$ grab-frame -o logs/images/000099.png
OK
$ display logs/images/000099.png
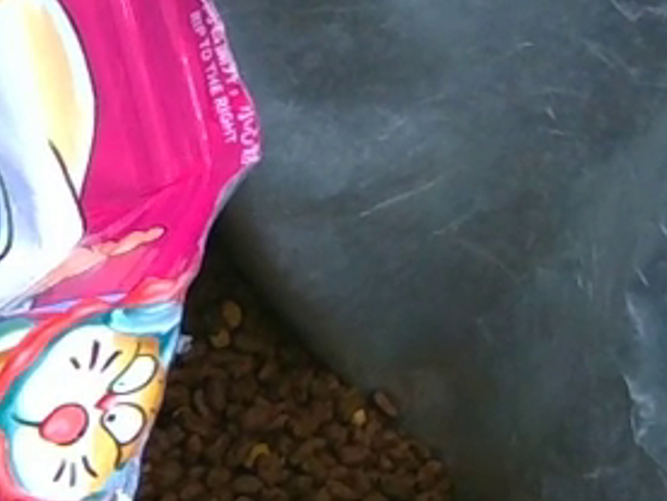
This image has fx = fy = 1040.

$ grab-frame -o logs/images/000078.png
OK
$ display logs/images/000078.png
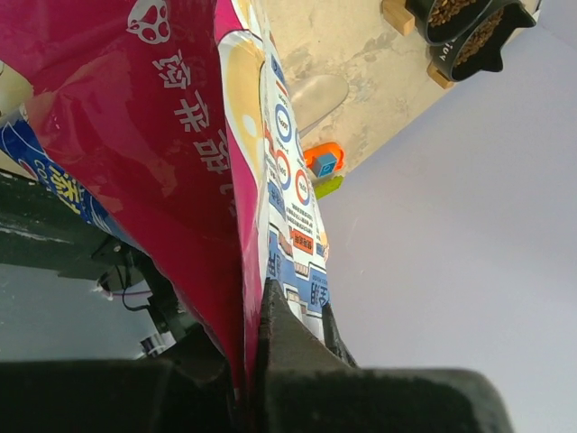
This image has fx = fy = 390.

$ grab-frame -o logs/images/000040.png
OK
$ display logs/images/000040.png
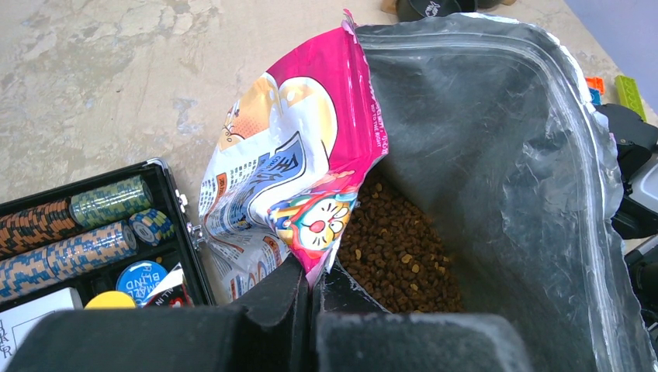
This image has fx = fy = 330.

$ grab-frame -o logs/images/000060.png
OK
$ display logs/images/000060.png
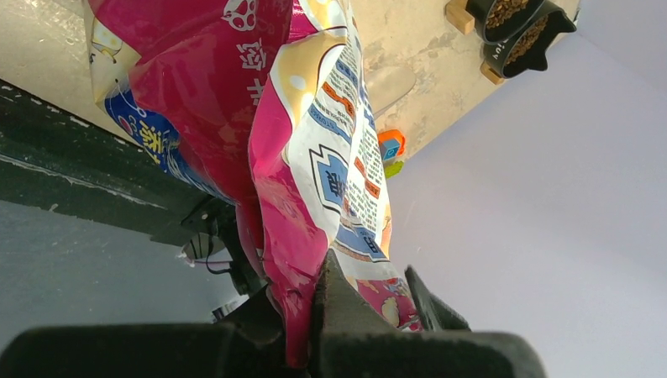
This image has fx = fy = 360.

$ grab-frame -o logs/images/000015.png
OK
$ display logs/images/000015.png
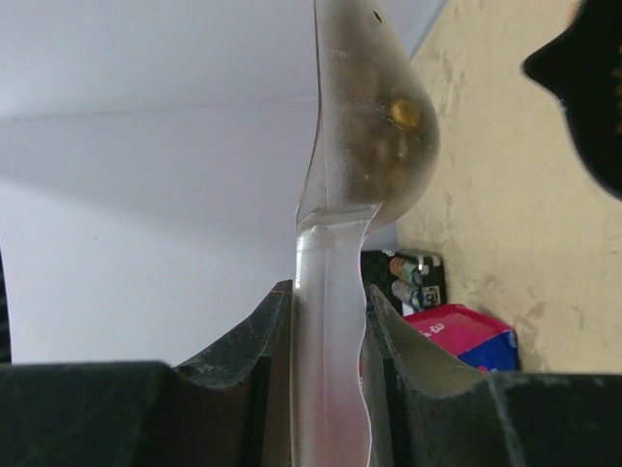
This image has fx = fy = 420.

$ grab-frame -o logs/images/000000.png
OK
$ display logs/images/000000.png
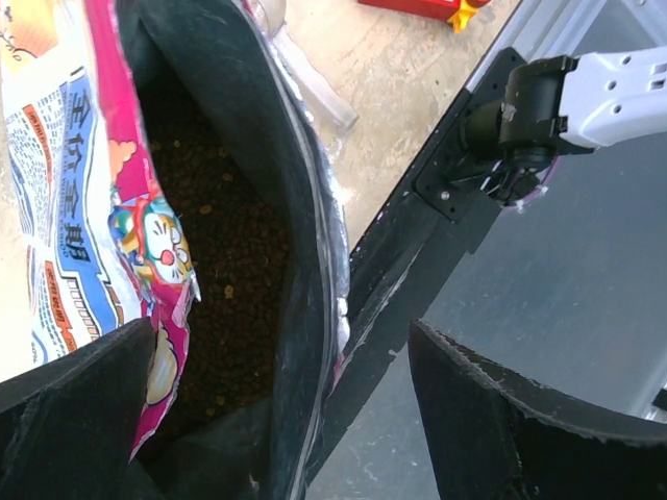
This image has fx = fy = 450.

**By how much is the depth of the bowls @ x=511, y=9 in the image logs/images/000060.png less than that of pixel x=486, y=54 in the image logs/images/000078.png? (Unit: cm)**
10.2 centimetres

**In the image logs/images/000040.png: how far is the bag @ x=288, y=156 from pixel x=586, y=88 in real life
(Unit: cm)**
14.7 centimetres

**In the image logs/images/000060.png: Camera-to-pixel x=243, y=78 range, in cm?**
13.1 centimetres

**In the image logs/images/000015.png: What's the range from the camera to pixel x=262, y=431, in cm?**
7.0 centimetres

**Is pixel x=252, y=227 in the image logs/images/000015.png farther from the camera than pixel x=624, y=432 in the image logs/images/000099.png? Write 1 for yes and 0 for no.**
1

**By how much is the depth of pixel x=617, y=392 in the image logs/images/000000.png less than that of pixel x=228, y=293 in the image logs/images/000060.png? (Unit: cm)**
18.5 centimetres

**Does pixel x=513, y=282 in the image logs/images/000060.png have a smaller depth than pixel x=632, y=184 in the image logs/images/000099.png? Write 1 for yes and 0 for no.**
0

